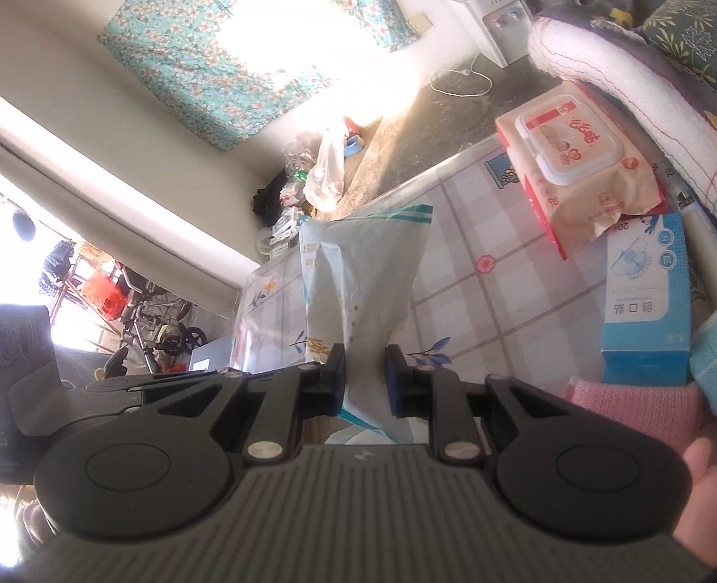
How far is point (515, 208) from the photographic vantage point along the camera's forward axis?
0.316m

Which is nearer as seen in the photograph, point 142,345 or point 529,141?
point 529,141

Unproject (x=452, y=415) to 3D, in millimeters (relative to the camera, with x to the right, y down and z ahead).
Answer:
(20, 32, 70)

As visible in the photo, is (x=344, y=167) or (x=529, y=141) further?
(x=344, y=167)

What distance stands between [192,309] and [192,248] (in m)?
0.810

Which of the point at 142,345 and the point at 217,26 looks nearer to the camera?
the point at 217,26

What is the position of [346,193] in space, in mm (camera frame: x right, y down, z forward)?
(-80, -376, 1524)

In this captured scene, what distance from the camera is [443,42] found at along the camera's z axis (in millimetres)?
1294

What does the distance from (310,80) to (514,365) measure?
1647mm

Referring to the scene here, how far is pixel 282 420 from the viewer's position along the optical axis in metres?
0.067

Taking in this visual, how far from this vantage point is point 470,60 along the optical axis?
134.8 centimetres

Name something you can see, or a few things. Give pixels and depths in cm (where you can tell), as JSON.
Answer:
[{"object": "pink wet wipes pack", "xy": [578, 162], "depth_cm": 22.3}, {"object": "pink cloth", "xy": [637, 404]}, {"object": "blue plaster box", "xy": [645, 287]}]

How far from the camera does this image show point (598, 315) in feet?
0.716

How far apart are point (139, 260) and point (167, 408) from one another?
1.807m

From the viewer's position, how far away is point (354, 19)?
1205mm

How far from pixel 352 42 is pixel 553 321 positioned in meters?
1.563

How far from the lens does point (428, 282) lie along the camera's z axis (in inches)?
13.97

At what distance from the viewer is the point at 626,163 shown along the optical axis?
0.191 m
